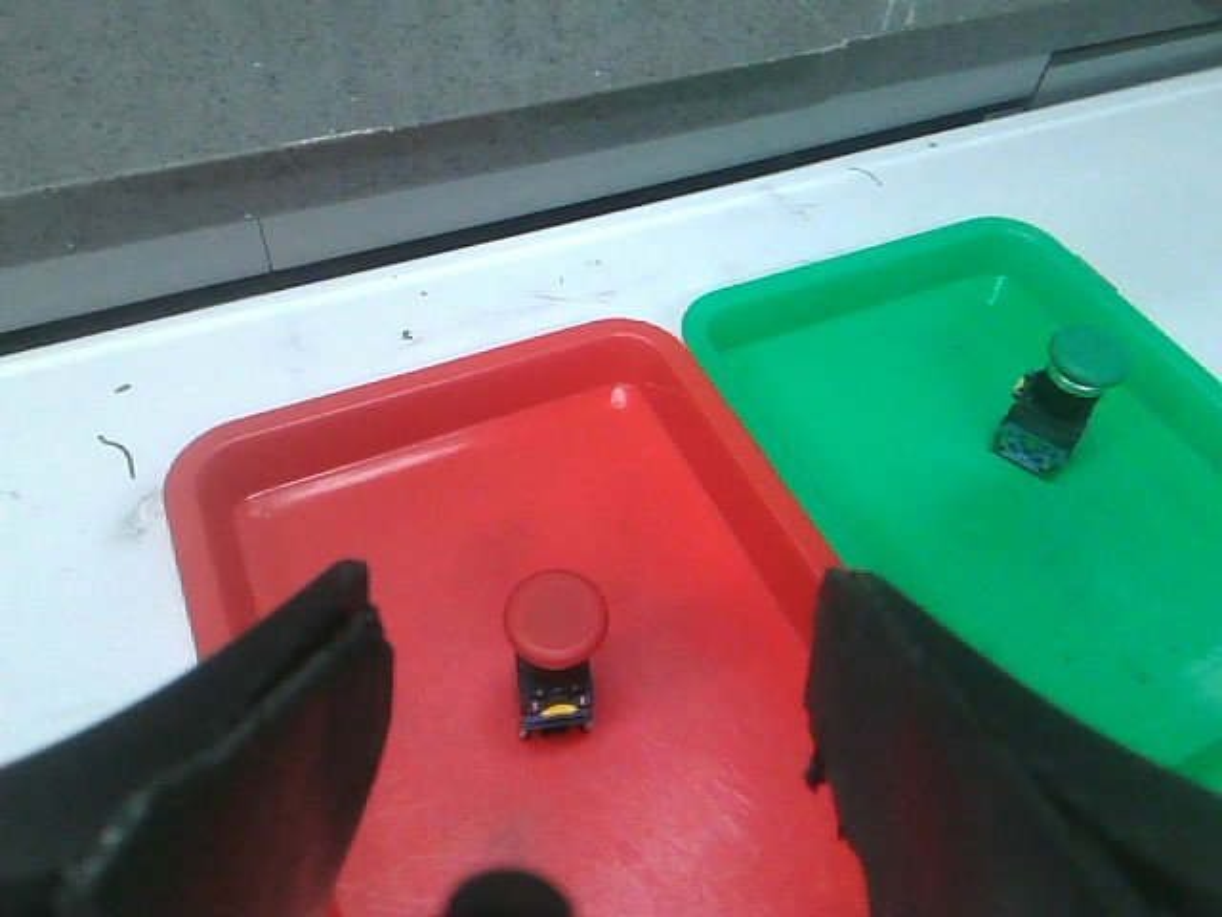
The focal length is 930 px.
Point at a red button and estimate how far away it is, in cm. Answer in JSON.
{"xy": [554, 610], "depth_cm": 34.0}
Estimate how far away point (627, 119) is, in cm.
56.5
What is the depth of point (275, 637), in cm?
8.9
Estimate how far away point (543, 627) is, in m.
0.336
